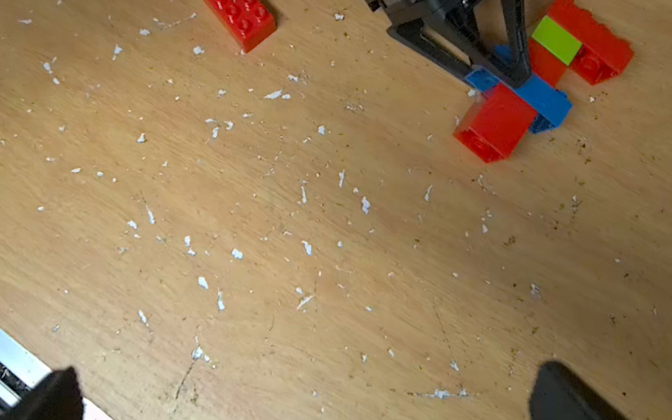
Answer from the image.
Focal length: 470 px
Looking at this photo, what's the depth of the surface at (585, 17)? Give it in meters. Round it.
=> approximately 0.34 m
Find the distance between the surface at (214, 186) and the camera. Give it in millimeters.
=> approximately 344 mm
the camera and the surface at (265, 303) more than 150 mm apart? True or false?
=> true
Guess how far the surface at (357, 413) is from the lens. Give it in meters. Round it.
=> approximately 0.32 m
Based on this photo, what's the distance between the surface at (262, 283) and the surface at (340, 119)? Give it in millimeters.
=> approximately 123 mm
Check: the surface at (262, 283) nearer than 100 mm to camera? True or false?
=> false
